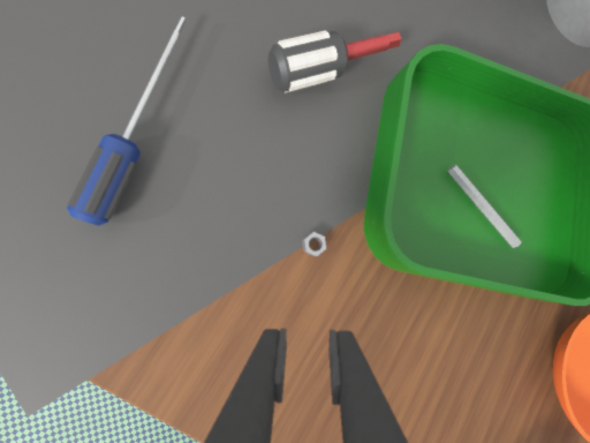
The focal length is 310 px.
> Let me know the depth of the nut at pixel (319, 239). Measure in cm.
The nut at pixel (319, 239) has a depth from the camera of 19.0 cm.
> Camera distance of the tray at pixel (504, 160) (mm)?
The tray at pixel (504, 160) is at a depth of 229 mm.
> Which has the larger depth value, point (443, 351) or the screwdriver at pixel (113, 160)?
Of point (443, 351) and the screwdriver at pixel (113, 160), the camera is farther from point (443, 351).
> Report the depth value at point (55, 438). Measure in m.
In camera coordinates, point (55, 438) has a depth of 0.693 m.
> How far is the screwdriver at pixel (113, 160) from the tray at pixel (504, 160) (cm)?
From the screwdriver at pixel (113, 160) to the tray at pixel (504, 160) it is 25.8 cm.
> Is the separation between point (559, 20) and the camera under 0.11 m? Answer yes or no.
no
